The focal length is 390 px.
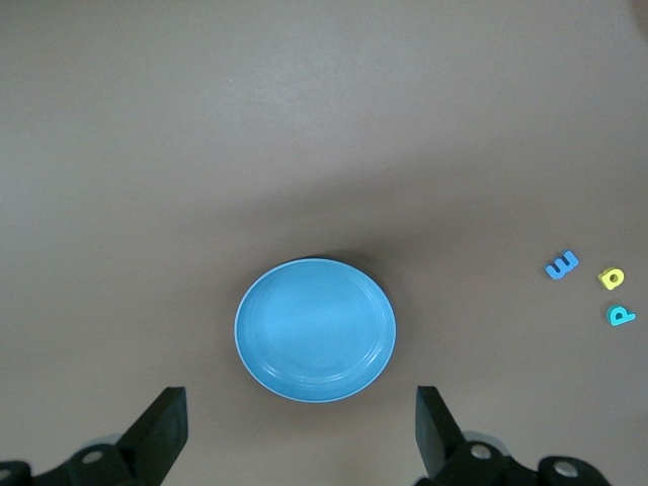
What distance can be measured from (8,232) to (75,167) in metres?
0.119

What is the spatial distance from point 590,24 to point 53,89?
22.80 inches

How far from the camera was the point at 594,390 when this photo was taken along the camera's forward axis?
53.9 cm

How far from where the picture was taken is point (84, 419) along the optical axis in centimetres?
53.8

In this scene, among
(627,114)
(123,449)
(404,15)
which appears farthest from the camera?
(627,114)

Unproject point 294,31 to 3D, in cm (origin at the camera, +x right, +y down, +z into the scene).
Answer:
(-3.5, -22.6, 40.9)

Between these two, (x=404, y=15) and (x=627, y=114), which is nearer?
(x=404, y=15)

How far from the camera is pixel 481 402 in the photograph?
541 millimetres

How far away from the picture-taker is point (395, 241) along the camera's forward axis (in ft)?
1.558

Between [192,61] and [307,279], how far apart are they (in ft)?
0.899

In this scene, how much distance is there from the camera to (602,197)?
0.464 metres

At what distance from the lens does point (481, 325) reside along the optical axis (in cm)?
50.8

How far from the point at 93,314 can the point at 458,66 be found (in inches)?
20.71

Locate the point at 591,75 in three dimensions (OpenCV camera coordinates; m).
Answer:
(0.290, -0.189, 0.426)

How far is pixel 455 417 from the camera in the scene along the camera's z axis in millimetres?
548

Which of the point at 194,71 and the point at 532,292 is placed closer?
the point at 194,71

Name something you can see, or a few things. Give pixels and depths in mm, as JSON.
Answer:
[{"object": "blue plate", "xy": [315, 330], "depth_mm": 500}]

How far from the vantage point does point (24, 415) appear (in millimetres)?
535
